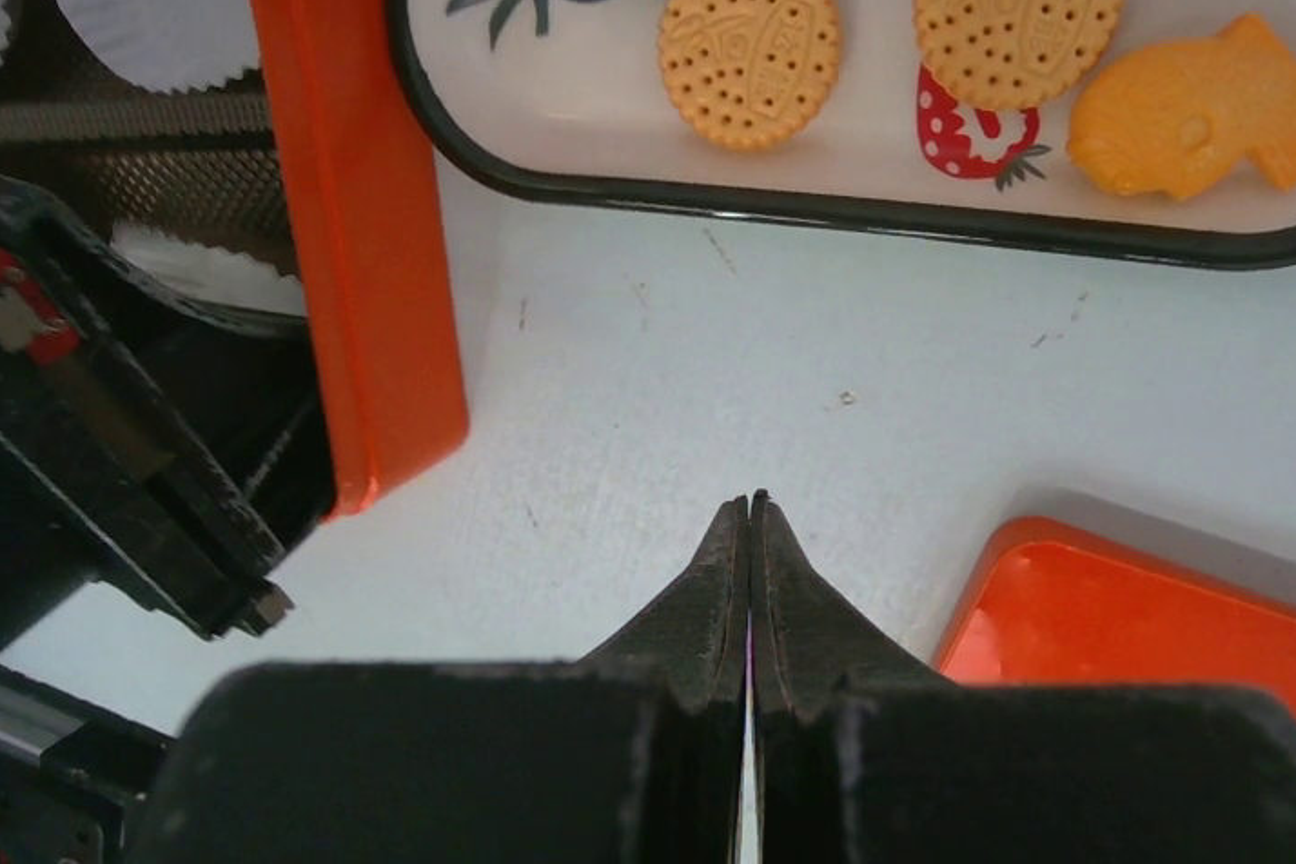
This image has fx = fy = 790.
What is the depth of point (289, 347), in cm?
20.1
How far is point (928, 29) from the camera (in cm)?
19.2
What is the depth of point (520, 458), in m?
0.261
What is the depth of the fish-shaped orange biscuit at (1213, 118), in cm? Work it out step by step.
Physical size ≈ 3.2 cm
Edge pixels: (1207, 39), (1219, 180)
Size in pixels = √((1219 - 1207)² + (180 - 39)²) = 142 px
Distance = focal length · physical size / size in pixels = 790 · 3.2 / 142 = 17.8 cm
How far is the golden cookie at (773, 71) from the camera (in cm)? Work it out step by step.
Physical size ≈ 4.6 cm
Edge pixels: (663, 71), (835, 71)
Size in pixels = 835 - 663 = 172 px
Distance = focal length · physical size / size in pixels = 790 · 4.6 / 172 = 21.1 cm
